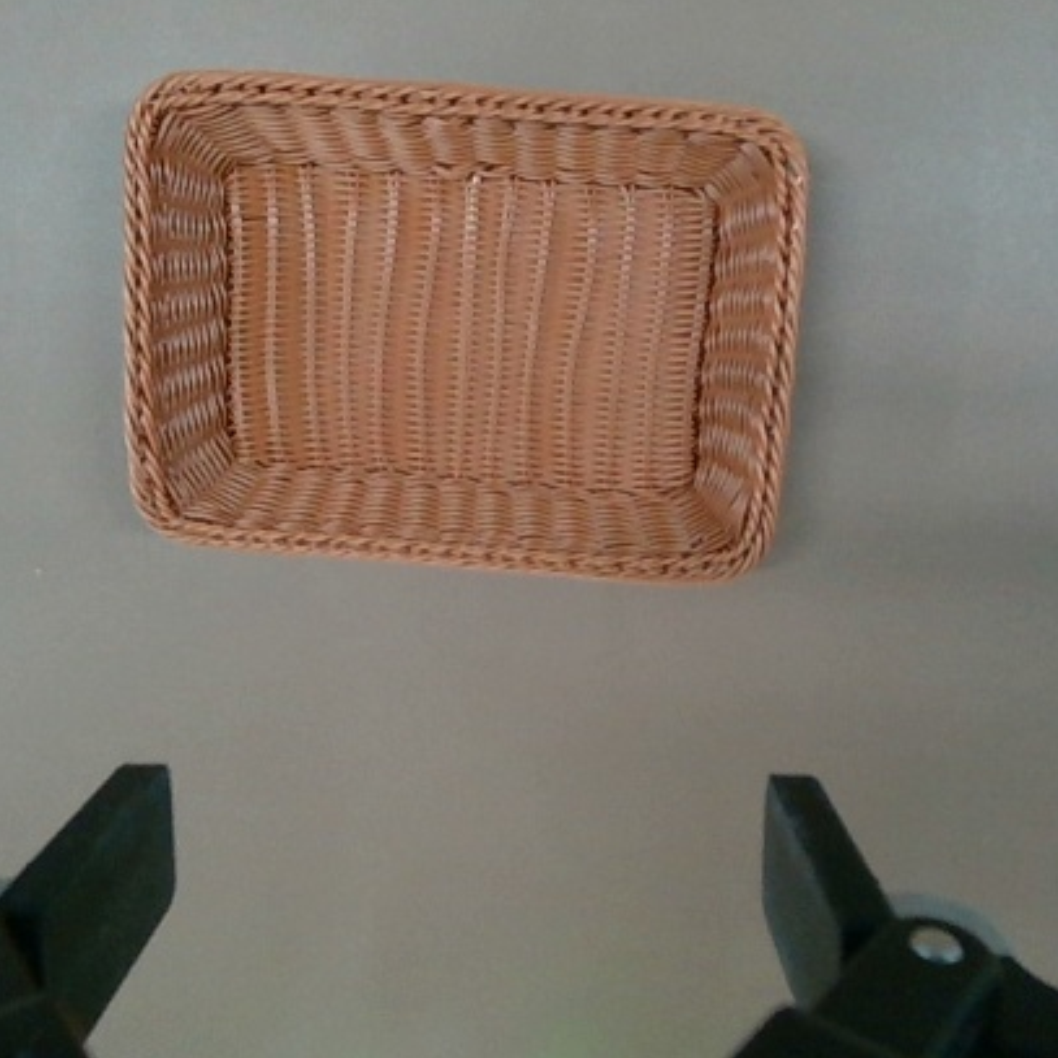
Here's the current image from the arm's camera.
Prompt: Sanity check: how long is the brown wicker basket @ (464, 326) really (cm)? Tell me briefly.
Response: Estimated 34.5 cm.

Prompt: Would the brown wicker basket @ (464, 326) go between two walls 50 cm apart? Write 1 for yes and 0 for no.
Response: 1

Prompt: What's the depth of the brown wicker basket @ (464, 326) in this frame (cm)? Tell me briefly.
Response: 57.7 cm or so.

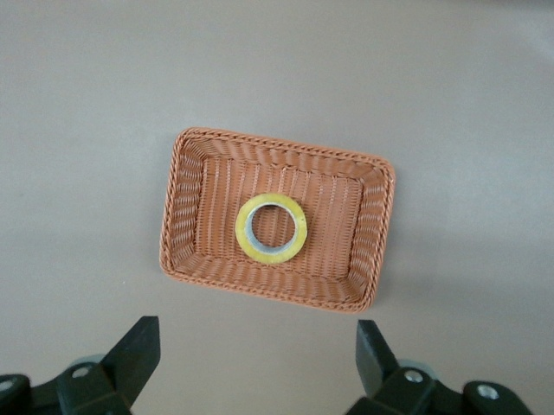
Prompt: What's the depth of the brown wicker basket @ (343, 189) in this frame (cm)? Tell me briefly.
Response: 56.8 cm or so.

